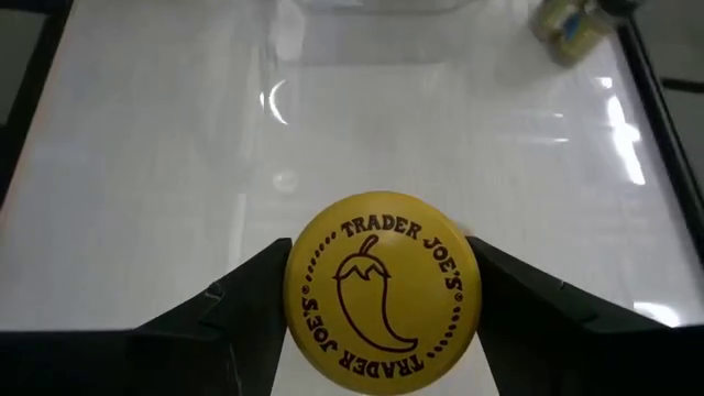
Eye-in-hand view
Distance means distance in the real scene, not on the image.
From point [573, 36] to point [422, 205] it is 49.1 centimeters.
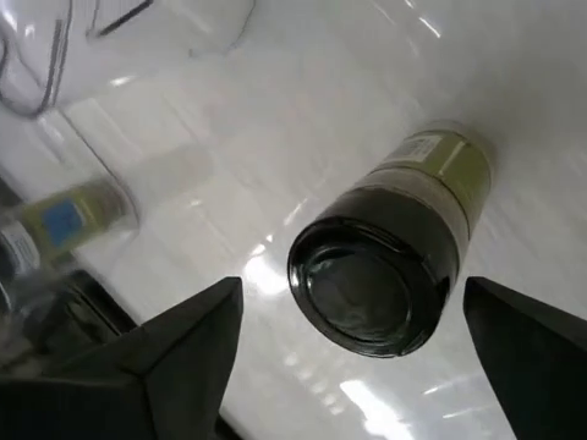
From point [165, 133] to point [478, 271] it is 21.0 centimeters.
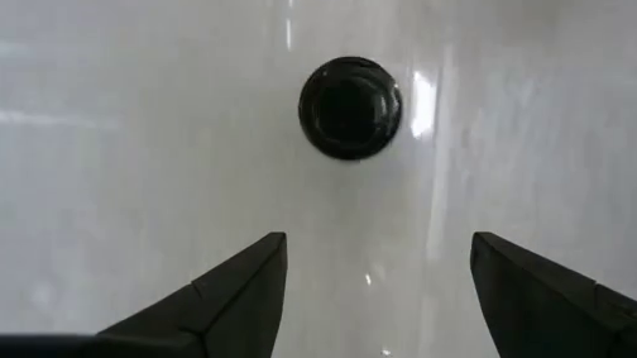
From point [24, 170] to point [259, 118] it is 16.4 centimeters.
